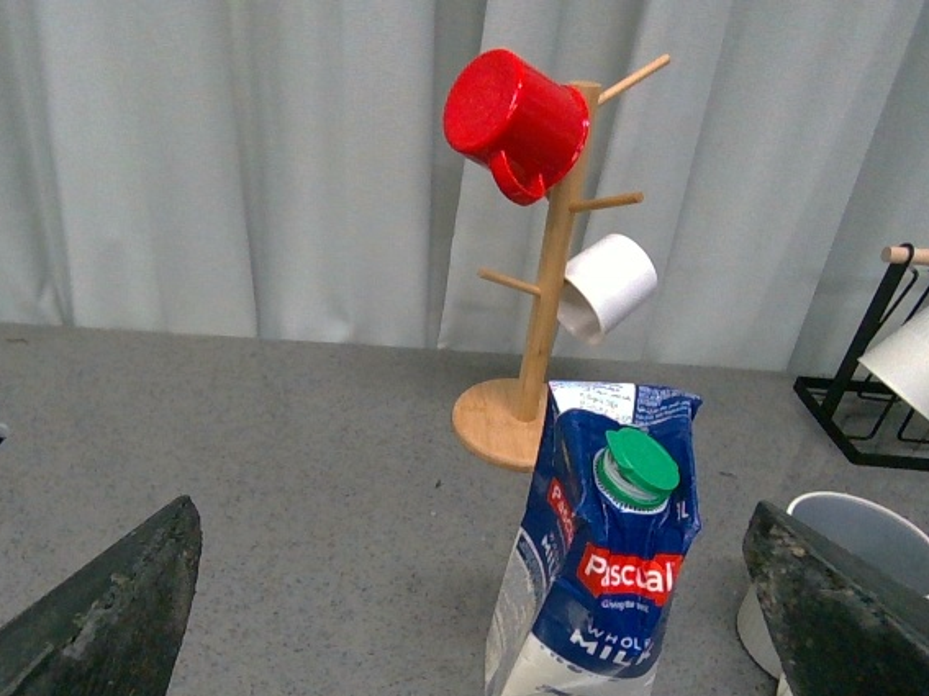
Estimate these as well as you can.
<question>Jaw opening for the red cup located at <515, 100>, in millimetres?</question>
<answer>About 93 mm across.</answer>
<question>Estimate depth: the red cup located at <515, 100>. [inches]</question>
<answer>Approximately 15.1 in.</answer>
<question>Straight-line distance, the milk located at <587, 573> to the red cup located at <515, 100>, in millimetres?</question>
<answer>roughly 277 mm</answer>
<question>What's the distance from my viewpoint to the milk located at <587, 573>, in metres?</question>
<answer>Maybe 0.251 m.</answer>
